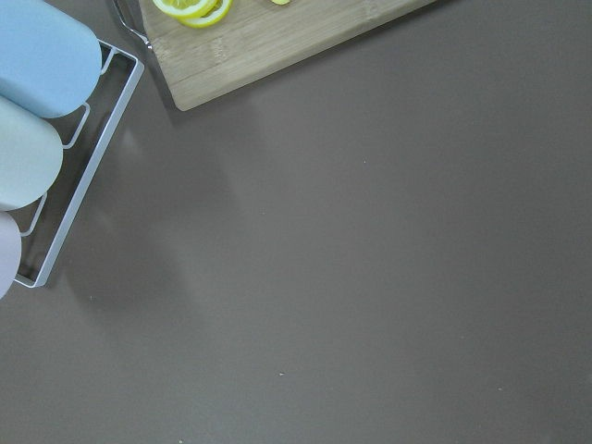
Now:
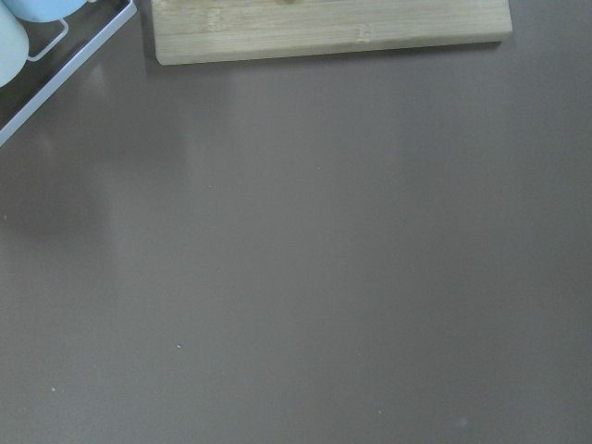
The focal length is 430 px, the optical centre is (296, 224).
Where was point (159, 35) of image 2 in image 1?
[173, 84]
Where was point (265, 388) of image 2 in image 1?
[375, 394]
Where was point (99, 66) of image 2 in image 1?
[128, 131]
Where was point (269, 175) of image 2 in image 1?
[318, 184]
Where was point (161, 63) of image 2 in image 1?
[182, 110]
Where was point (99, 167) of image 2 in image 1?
[157, 227]
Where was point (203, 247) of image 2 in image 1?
[276, 274]
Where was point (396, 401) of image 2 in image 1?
[514, 375]
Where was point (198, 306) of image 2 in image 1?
[288, 332]
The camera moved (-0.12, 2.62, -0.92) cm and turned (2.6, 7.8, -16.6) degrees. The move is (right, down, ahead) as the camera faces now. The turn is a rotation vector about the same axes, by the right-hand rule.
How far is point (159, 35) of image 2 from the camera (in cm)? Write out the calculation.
Match in image 1: (173, 84)
Lens distortion: small
With the camera's turn undone = (173, 84) rotated by (-2.6, -7.8, 16.6) degrees = (155, 61)
Parallax in y = 61 - 35 = 26 px
Pixels from centre = 61 - 224 = -163 px
Depth = (focal length · move down - pixels from centre · move ahead) / parallax = (430 · 2.62 - (-163) · (-0.92)) / 26 = (1126.6 - 149.96) / 26 = 976.64 / 26 = 37.6 cm
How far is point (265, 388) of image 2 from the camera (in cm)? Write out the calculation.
Match in image 1: (375, 394)
Lens distortion: small
With the camera's turn undone = (375, 394) rotated by (-2.6, -7.8, 16.6) degrees = (262, 423)
Parallax in y = 423 - 388 = 35 px
Pixels from centre = 423 - 224 = 199 px
Depth = (focal length · move down - pixels from centre · move ahead) / parallax = (430 · 2.62 - 199 · (-0.92)) / 35 = (1126.6 - (-183.08)) / 35 = 1309.68 / 35 = 37.4 cm
